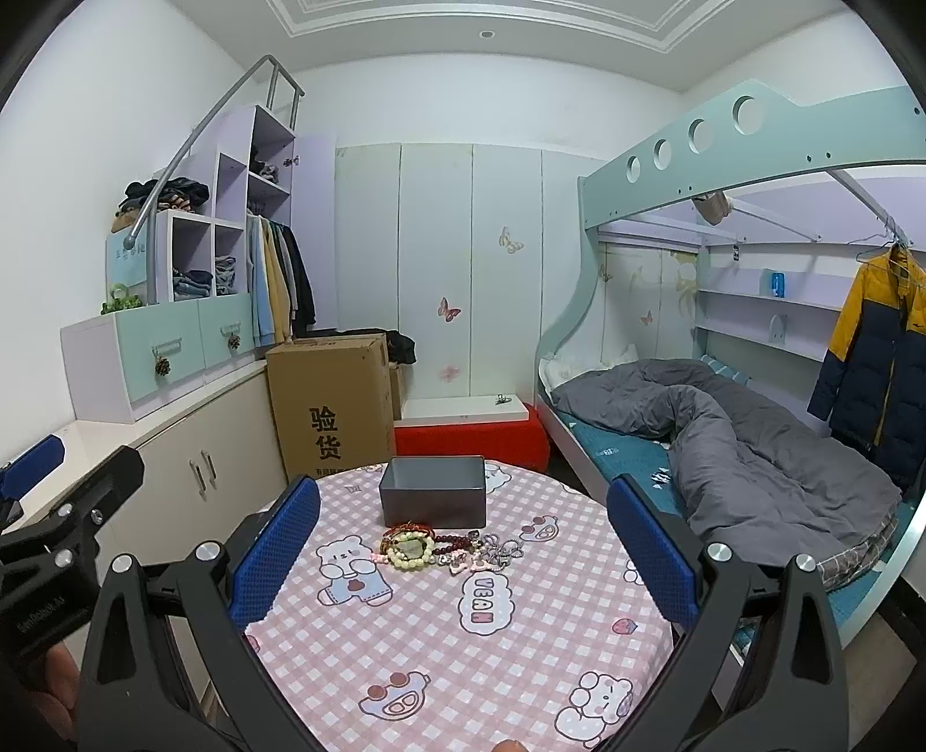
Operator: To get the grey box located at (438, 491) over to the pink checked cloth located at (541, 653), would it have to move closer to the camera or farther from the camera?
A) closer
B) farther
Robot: A) closer
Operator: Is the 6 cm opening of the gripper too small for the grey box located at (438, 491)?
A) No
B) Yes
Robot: B) Yes
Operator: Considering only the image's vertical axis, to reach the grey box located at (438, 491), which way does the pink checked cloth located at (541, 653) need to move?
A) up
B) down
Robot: A) up
